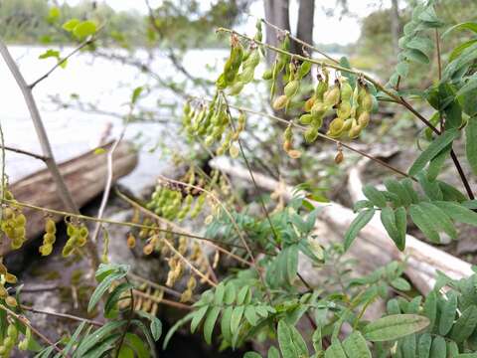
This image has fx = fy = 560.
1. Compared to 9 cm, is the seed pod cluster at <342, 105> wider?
no
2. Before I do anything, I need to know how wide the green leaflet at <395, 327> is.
1.2 cm
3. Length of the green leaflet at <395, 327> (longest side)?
3.5 cm
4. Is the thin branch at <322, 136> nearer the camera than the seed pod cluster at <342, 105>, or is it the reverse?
the seed pod cluster
